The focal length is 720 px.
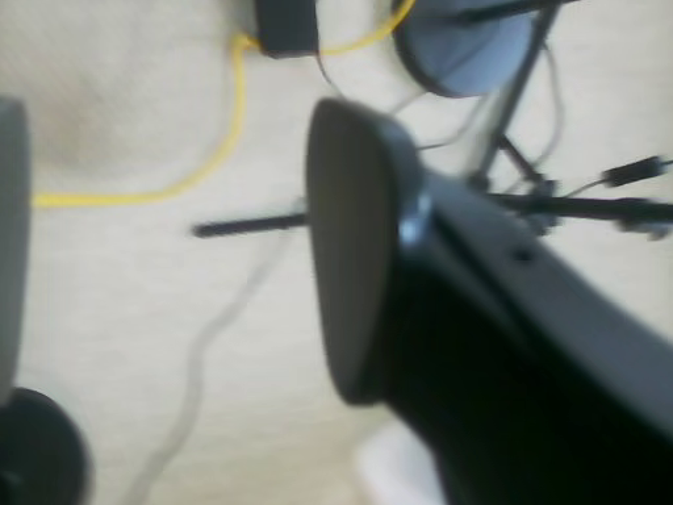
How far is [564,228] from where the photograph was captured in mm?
1232

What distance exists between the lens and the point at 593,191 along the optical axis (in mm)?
1248

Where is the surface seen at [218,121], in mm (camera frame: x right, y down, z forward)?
(-153, -171, 927)

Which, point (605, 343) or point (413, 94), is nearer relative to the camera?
point (605, 343)

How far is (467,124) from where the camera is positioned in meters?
1.11

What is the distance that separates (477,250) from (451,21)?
40.64 inches

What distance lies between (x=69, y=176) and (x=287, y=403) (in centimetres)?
43.7

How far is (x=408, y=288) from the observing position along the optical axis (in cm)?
8.9

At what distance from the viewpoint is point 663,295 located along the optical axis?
4.435 feet

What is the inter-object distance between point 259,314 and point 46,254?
0.991 ft

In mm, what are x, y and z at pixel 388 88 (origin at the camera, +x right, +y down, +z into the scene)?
(68, -232, 1044)

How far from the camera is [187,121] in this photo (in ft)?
2.97

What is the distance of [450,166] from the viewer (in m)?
1.11

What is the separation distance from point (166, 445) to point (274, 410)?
15.7 centimetres

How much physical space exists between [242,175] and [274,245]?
106mm

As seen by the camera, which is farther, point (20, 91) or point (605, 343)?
point (20, 91)

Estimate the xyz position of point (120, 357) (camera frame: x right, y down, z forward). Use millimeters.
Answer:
(-278, 136, 908)

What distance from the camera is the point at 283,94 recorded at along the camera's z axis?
966 millimetres

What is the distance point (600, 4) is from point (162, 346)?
33.46 inches

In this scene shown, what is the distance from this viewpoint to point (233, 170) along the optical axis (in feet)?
3.11
